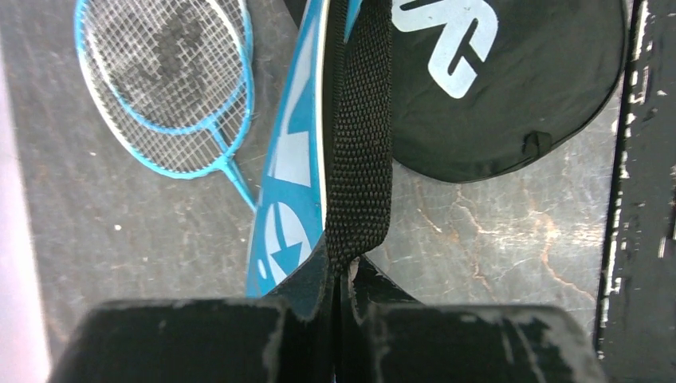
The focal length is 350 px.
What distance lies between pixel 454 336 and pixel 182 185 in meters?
0.43

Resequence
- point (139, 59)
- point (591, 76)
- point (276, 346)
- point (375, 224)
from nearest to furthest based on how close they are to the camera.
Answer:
point (276, 346) < point (375, 224) < point (591, 76) < point (139, 59)

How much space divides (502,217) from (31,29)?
596mm

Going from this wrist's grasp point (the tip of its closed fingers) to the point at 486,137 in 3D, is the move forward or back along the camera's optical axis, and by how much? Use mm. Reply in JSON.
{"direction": "forward", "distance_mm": 145}

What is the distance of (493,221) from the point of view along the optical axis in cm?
33.9

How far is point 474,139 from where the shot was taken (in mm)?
297

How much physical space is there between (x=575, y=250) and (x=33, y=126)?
0.66 meters

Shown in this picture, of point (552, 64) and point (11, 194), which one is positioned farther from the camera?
point (11, 194)

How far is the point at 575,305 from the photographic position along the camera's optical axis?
334mm

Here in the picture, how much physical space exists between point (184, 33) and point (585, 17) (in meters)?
0.38

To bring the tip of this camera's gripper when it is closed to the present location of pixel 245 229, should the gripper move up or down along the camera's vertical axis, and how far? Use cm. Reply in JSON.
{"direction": "down", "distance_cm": 2.4}

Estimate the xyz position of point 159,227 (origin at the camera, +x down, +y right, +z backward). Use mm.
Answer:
(43, -230, -429)

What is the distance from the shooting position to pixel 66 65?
0.42 meters

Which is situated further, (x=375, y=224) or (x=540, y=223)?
(x=540, y=223)

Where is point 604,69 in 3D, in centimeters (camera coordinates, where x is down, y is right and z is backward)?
(-9.4, 19.8, -25.9)

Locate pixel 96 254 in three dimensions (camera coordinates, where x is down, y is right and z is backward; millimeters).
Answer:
(84, -333, -460)

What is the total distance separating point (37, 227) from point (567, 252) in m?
0.66

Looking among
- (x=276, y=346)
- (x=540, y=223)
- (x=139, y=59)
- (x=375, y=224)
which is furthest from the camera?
(x=139, y=59)

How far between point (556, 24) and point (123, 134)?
1.506 feet

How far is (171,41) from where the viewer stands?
38.1cm

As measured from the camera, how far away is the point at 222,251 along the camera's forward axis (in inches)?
16.30

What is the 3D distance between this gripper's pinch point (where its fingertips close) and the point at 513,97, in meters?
0.21

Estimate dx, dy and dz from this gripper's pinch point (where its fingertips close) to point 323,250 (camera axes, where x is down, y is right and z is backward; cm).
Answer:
(0.0, -0.5, 3.7)

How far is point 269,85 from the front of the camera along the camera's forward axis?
0.37 meters

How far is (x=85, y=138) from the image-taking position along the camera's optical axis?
43.4cm

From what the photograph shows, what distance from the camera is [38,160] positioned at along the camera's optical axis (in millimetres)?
457
